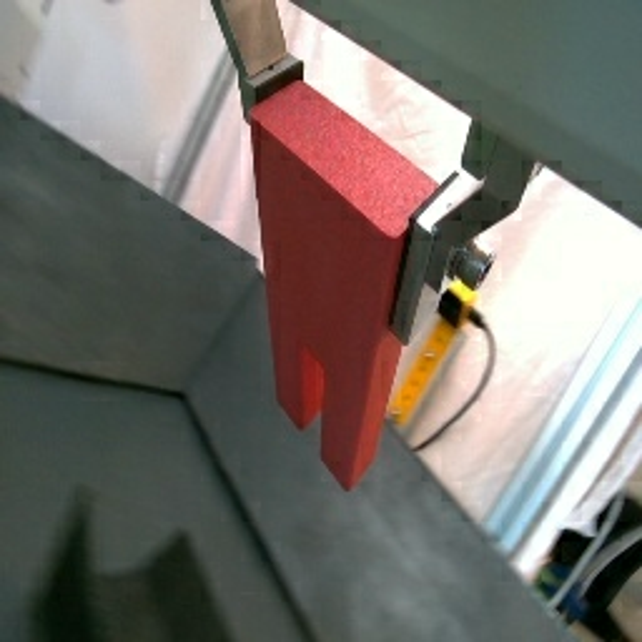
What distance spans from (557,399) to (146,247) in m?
0.554

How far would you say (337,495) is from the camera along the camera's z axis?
1.538 ft

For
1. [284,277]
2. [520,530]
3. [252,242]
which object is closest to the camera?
[284,277]

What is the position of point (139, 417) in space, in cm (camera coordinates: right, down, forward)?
(-21.0, 8.5, 47.2)

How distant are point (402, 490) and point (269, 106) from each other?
0.419 m

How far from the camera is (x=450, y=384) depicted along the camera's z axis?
1.937 ft

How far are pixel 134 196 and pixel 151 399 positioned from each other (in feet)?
0.670

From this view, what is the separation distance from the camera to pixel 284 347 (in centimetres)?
18.3

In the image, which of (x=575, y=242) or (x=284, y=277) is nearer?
(x=284, y=277)

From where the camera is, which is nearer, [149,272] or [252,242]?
[149,272]

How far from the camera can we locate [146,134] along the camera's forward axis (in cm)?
100.7

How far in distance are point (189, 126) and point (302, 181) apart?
1.022 meters

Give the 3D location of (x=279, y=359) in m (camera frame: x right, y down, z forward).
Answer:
(-0.017, 0.013, 0.194)

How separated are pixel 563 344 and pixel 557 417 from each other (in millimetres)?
81

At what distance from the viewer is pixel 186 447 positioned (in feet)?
1.605

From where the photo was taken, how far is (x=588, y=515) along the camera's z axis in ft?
1.405

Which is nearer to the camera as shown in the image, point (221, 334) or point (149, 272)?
point (149, 272)

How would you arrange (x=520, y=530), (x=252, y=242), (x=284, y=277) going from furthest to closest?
(x=252, y=242) → (x=520, y=530) → (x=284, y=277)

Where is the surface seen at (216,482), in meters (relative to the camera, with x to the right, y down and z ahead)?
(-0.118, 0.146, 0.480)

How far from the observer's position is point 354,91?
807mm

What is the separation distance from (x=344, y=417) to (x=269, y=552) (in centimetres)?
31.5

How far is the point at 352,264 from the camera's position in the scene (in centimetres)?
11.8

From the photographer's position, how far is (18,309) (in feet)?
1.313
